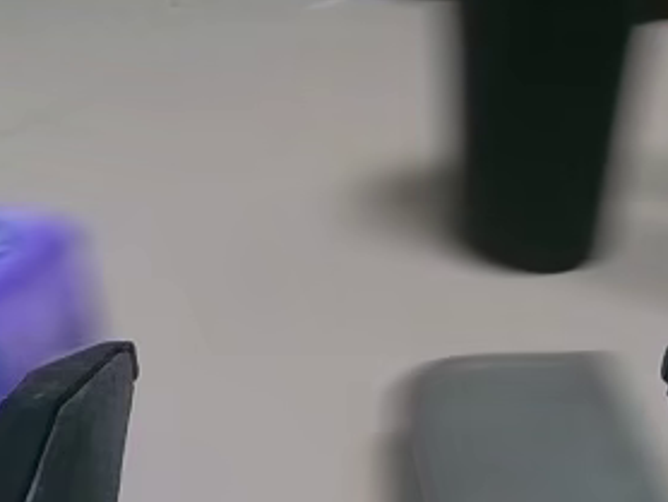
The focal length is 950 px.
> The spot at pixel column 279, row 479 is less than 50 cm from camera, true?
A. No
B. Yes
B
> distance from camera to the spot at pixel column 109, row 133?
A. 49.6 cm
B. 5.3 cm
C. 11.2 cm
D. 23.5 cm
A
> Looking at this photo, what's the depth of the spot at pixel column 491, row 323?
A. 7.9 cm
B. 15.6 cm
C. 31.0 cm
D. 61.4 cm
C
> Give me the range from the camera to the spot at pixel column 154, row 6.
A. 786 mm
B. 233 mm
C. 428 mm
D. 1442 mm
A
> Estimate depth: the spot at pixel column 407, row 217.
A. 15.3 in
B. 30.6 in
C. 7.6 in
A
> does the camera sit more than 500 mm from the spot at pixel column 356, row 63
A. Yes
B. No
A
